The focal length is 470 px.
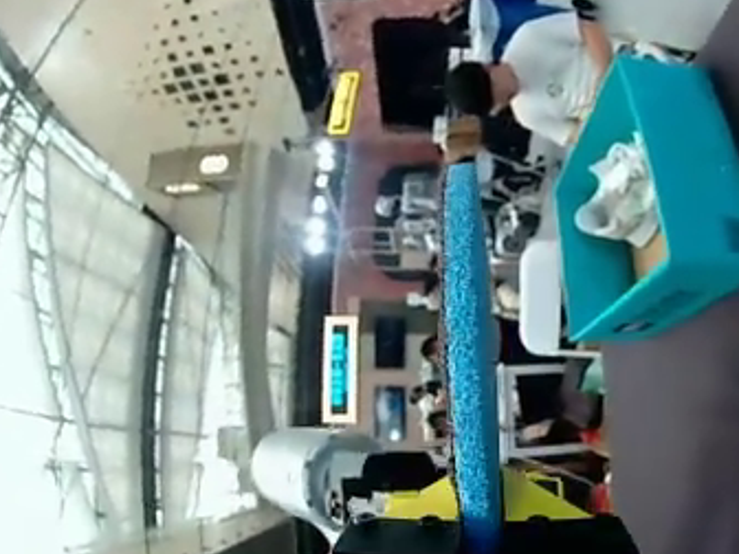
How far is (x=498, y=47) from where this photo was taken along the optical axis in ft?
8.650

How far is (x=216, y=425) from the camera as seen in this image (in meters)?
6.748

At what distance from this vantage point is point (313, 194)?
23.967 ft

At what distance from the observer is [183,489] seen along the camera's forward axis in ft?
19.341

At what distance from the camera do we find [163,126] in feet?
22.475

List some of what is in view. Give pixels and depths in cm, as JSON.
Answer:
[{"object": "insole", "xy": [460, 401], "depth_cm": 8.4}]

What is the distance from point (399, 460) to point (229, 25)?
23.880 ft

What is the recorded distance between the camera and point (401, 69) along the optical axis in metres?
6.387

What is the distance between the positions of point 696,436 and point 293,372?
23.845 ft

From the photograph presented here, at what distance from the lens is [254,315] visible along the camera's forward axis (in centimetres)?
704.9

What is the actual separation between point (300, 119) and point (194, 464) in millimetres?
5409

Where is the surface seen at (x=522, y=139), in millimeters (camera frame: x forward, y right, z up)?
(4775, 1630, 1548)

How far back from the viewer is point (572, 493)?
213.8cm

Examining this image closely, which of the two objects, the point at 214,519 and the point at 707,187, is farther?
the point at 214,519

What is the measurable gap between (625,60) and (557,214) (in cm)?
36.1

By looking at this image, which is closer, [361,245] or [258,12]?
[258,12]

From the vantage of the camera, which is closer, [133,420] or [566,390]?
[566,390]

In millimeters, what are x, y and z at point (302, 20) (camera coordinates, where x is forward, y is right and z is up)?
(6192, -1211, 3794)
